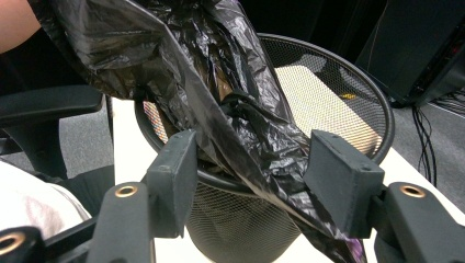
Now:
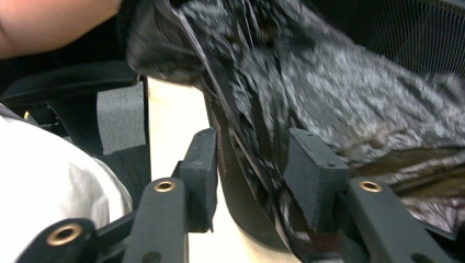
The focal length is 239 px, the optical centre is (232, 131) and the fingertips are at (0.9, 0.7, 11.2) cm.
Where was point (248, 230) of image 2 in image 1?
[209, 255]
